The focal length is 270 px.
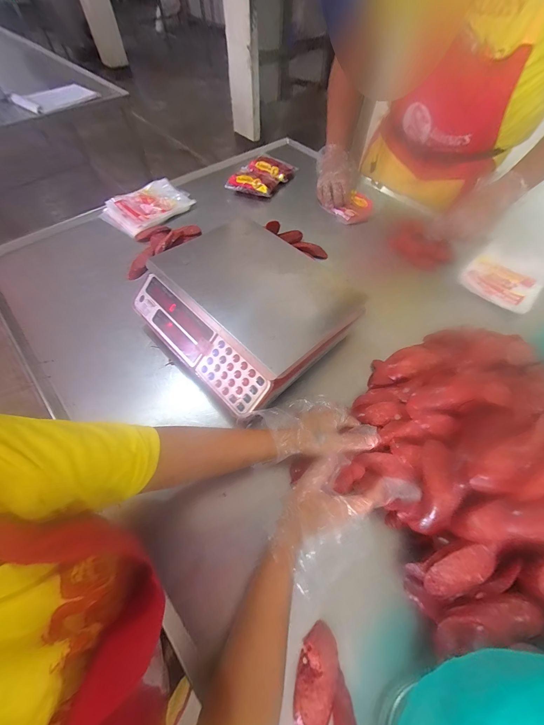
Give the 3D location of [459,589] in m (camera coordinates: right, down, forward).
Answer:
(0.217, 0.263, 0.309)

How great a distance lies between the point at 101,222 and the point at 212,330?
626 millimetres

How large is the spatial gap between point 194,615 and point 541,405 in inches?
21.02

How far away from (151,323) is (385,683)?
0.65 metres

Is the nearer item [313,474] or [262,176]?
[313,474]

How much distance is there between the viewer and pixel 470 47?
58.3cm

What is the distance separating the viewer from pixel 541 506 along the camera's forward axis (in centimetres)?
28.7

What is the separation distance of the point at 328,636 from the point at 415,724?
0.10m

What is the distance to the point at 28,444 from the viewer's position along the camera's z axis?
0.665 ft

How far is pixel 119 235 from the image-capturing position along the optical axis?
2.407ft

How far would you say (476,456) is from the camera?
1.063ft

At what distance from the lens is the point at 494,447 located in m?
0.32

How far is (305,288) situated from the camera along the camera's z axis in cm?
51.4

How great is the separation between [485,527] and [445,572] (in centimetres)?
7.1

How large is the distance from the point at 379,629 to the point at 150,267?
27.43 inches

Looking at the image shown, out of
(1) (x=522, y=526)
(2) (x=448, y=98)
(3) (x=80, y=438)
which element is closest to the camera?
(3) (x=80, y=438)

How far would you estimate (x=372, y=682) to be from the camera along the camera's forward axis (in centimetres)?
34.0

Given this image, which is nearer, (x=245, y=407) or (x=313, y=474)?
(x=313, y=474)

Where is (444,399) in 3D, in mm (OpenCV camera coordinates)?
(246, 53, 381)

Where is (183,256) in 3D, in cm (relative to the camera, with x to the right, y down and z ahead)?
(-17.4, -20.9, 52.6)

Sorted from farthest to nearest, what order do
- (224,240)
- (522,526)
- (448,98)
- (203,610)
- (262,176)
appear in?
(262,176), (448,98), (224,240), (203,610), (522,526)

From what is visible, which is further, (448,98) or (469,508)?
(448,98)

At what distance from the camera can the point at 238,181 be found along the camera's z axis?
33.74 inches
